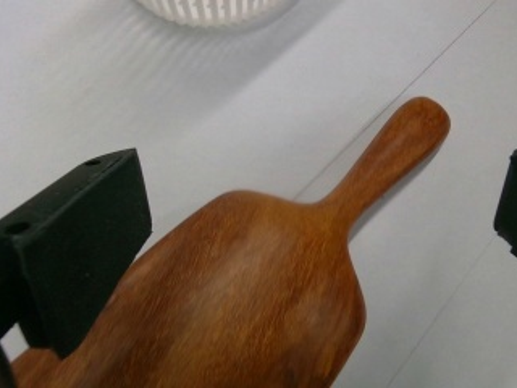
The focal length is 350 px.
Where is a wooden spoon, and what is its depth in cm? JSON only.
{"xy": [235, 311], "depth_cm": 12.0}
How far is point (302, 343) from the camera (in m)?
0.123
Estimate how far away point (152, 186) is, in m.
0.174
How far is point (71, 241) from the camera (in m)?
0.063
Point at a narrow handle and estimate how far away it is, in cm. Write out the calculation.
Pixel: (412, 133)
Opposite edges: (370, 145), (402, 177)
Apparent span = √((402 - 370)² + (177 - 145)²) = 45 px
True span ≈ 2.2 cm
Depth = focal length × true span / apparent span = 350 × 2.2 / 45 = 17.1 cm
